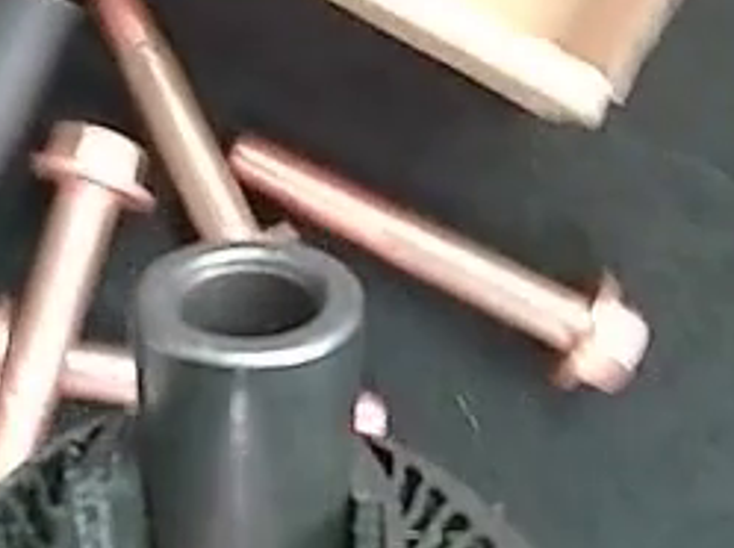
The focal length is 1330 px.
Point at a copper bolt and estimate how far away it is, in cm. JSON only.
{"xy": [95, 169], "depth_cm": 22.0}
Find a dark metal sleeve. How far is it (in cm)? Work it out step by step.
Position in the image: (234, 443)
Edge pixels: (142, 465), (355, 465)
Size in pixels = 355 - 142 = 213 px
Real size ≈ 1.8 cm
Depth = focal length * real size / size in pixels = 1330 * 1.8 / 213 = 11.2 cm
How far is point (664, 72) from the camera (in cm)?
24.0
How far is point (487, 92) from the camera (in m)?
0.239
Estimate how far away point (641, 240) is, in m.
0.243
